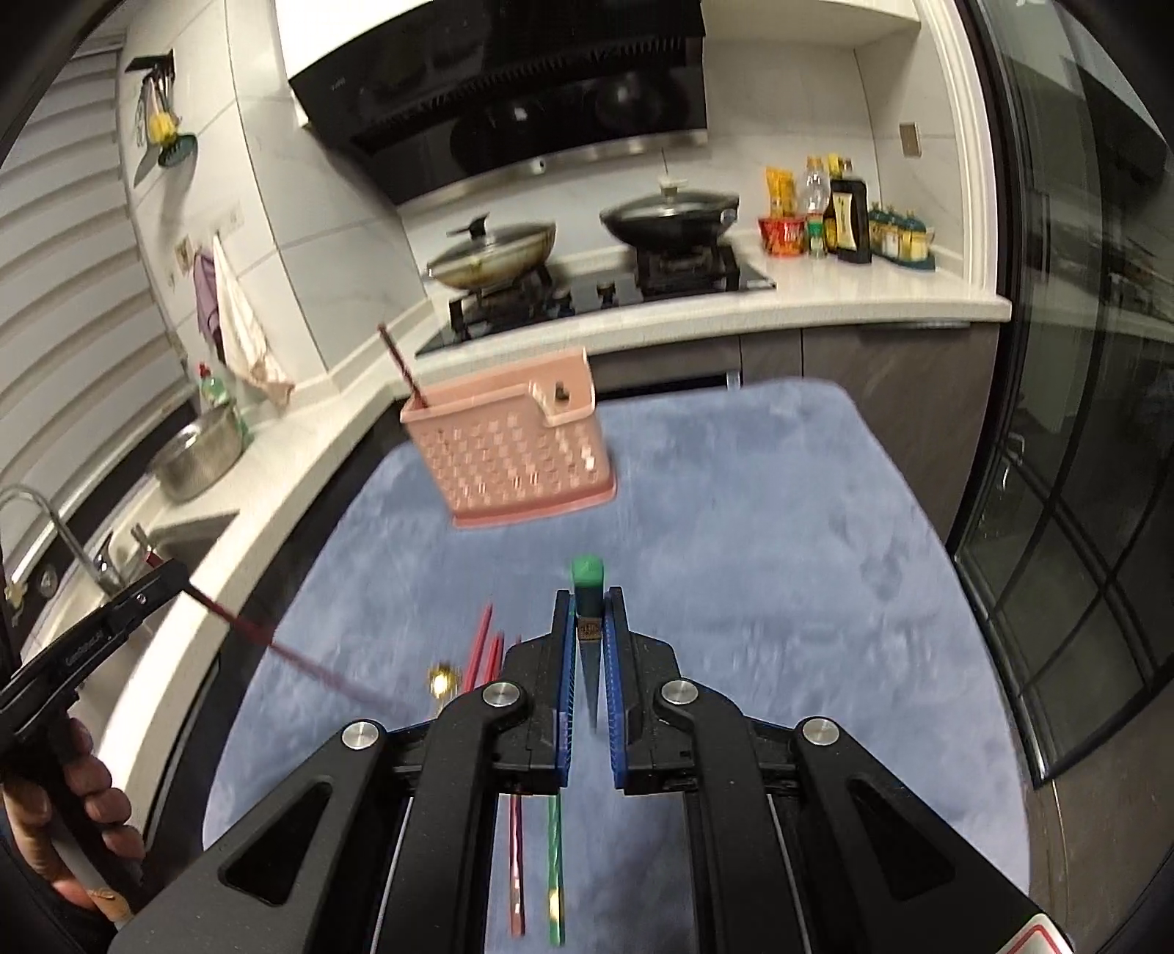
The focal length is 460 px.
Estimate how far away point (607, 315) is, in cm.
79.8
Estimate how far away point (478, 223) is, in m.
0.891
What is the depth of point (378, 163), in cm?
86.8
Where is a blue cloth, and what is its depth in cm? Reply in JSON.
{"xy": [764, 538], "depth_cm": 38.4}
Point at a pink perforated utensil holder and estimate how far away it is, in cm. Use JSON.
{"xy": [511, 442], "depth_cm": 42.7}
